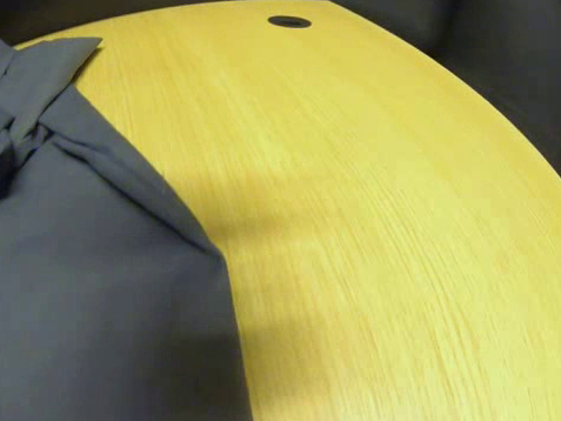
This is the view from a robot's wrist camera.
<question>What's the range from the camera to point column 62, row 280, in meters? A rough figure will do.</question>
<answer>Roughly 0.17 meters.</answer>
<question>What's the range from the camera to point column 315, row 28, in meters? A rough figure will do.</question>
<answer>Roughly 0.44 meters.</answer>
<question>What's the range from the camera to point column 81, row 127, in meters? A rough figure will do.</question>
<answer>Roughly 0.25 meters.</answer>
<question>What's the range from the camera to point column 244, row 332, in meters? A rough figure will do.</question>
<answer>Roughly 0.17 meters.</answer>
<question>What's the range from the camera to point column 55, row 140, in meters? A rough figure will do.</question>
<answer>Roughly 0.24 meters.</answer>
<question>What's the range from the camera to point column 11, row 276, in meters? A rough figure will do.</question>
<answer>Roughly 0.17 meters.</answer>
